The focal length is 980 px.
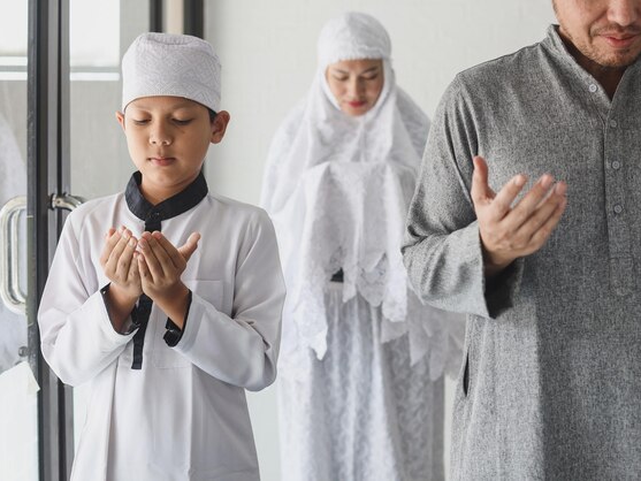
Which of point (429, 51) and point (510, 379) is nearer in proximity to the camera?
point (510, 379)

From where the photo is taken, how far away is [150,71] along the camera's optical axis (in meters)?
1.54

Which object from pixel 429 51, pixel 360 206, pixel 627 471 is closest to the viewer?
pixel 627 471

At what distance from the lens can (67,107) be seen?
2308 mm

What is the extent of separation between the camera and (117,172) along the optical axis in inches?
116

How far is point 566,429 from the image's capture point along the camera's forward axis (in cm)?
129

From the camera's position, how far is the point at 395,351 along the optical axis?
2779 mm

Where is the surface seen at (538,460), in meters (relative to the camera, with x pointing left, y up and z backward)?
(-0.28, -0.29, -1.28)

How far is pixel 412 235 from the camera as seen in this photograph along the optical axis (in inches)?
56.3

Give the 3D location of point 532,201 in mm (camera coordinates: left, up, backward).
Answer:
(-242, 44, -1118)

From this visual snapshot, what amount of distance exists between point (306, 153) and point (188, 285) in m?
1.38

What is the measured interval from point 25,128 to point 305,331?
972 millimetres

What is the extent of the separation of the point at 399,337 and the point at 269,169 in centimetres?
65

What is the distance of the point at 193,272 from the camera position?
1553 mm

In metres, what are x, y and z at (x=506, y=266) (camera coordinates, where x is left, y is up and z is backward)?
(-0.25, -0.03, -1.28)

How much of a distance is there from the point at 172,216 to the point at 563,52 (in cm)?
65

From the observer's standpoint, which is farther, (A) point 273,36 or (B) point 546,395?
(A) point 273,36

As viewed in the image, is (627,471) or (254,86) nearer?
(627,471)

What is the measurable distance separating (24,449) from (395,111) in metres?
1.37

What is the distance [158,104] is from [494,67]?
0.52 m

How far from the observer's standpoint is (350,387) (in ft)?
9.11

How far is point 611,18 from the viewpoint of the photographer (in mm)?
1281

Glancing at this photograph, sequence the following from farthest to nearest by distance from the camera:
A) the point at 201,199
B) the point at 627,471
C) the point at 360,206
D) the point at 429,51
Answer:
the point at 429,51 → the point at 360,206 → the point at 201,199 → the point at 627,471
